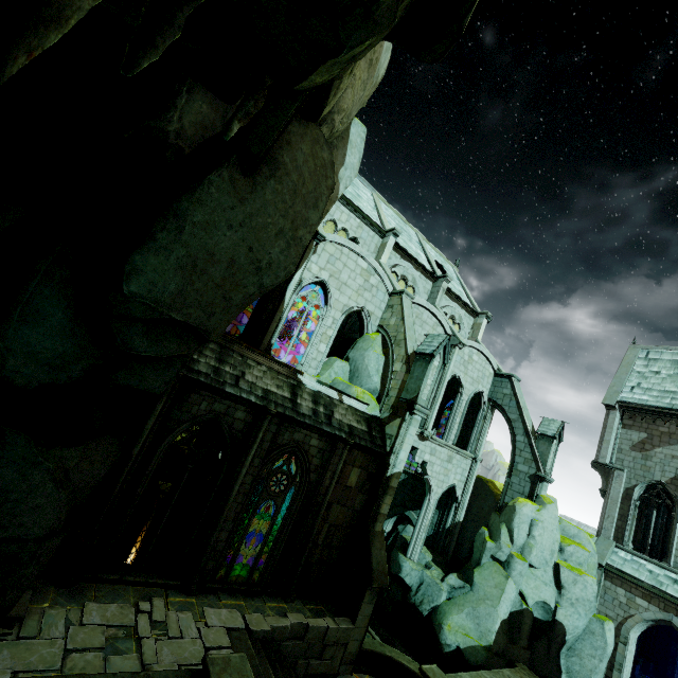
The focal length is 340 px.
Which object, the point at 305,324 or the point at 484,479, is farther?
the point at 305,324

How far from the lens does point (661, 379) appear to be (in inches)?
891

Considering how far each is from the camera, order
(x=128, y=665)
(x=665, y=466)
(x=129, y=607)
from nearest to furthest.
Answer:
(x=128, y=665)
(x=129, y=607)
(x=665, y=466)

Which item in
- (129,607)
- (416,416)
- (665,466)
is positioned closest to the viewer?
(129,607)

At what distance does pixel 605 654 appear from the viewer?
1642 centimetres

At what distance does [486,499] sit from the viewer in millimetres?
22891

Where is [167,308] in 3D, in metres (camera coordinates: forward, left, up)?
(6.88, 3.47, 0.61)

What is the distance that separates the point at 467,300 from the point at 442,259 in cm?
542

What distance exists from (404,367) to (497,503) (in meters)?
13.5

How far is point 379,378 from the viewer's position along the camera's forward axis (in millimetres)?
16844

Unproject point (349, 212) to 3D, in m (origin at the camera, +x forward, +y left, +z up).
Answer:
(21.66, -0.64, 8.09)

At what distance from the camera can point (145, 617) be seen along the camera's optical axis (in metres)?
8.45

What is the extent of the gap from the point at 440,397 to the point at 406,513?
10731 millimetres

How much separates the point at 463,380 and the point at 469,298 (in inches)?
408

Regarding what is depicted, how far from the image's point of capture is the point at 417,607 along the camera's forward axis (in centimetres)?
1914

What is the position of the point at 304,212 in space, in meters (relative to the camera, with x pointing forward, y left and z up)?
(9.03, 0.92, 3.37)

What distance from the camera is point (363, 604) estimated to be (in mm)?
12117

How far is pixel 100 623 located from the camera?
778cm

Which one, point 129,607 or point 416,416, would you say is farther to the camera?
point 416,416

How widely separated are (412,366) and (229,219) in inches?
411

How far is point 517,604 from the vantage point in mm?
17109

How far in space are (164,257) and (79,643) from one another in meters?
8.24
